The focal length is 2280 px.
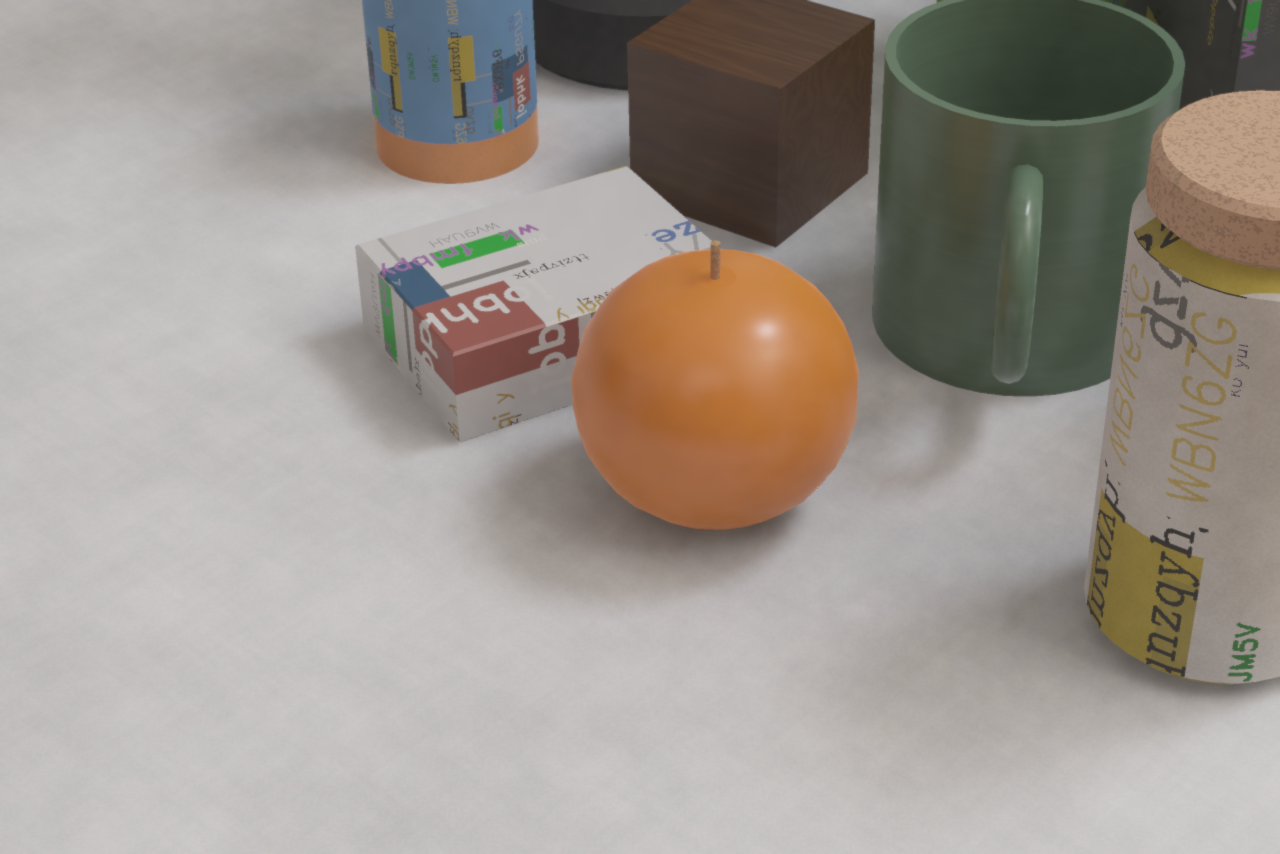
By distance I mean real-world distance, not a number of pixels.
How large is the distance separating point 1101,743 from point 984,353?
14.5cm

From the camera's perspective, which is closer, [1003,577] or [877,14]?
[1003,577]

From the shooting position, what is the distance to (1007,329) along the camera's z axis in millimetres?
599

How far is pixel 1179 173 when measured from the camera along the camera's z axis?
19.25 inches

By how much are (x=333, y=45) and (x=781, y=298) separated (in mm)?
323

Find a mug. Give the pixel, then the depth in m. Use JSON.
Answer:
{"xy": [1014, 186], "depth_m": 0.600}

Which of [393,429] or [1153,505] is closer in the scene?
[1153,505]

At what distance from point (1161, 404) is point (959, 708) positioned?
91 mm

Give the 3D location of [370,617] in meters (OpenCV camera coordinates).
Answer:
(-0.069, 0.049, 0.582)

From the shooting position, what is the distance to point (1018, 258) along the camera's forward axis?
591 millimetres

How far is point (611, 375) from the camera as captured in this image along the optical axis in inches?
22.62

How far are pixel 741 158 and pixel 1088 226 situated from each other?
130 millimetres

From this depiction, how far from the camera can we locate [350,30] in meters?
0.85

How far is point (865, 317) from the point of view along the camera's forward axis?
0.69 meters

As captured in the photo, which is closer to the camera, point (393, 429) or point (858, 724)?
point (858, 724)

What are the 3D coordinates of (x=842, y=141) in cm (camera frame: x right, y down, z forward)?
(6.5, -9.2, 73.5)

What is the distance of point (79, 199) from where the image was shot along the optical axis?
0.76 m

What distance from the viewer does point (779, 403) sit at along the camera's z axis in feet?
1.86
